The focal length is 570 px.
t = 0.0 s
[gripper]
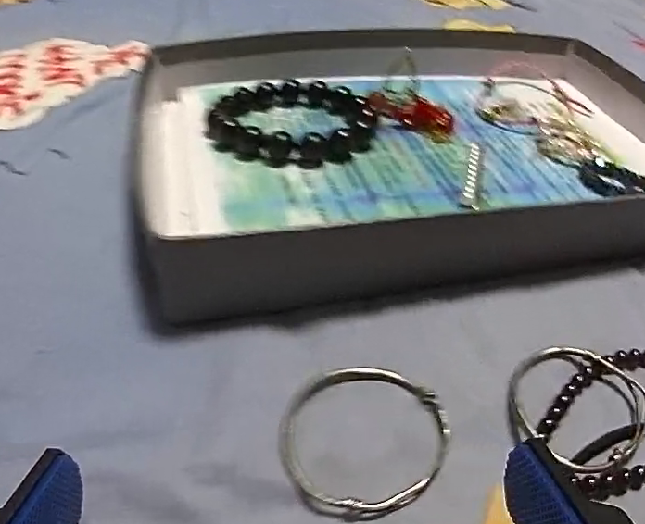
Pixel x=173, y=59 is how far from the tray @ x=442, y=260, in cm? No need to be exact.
21
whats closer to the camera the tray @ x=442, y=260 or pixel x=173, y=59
tray @ x=442, y=260
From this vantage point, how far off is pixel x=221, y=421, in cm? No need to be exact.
15
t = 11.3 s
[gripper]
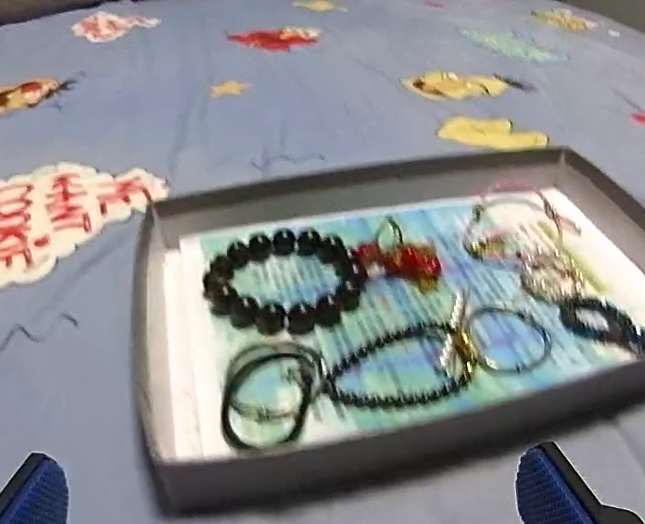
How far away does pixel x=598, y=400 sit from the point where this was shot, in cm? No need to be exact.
23
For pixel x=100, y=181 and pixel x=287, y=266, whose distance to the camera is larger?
pixel x=100, y=181
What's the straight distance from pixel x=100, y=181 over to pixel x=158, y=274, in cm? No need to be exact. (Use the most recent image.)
14
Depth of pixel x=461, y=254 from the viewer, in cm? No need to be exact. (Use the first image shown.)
20
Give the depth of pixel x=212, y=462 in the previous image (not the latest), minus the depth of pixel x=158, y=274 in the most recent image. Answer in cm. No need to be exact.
-17
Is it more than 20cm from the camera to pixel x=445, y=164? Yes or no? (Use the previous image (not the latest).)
Yes.
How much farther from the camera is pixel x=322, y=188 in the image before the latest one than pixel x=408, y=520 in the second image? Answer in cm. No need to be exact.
5
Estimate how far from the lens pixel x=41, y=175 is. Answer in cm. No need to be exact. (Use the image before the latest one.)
25
